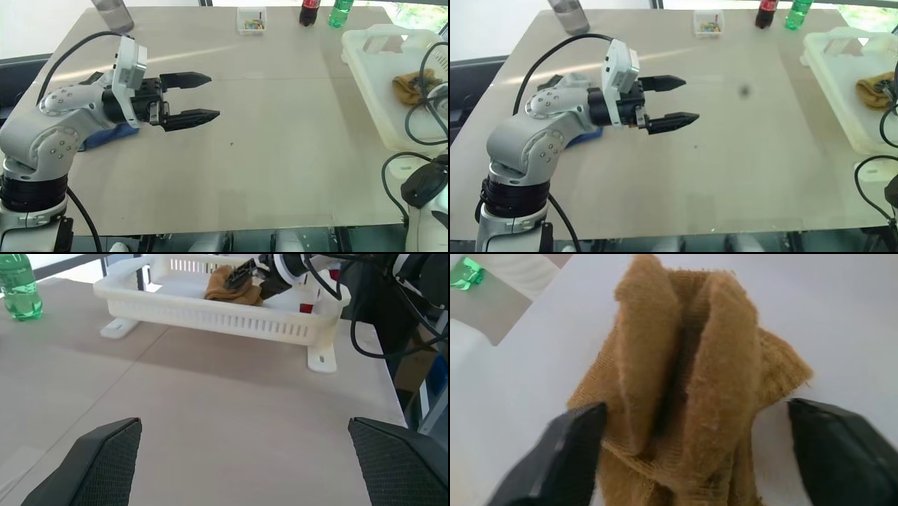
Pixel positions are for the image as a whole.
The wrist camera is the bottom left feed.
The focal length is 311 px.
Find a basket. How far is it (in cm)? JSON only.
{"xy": [225, 323], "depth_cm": 42.4}
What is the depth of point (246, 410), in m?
0.383
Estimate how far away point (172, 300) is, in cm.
41.9
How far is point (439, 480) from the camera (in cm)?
6.2
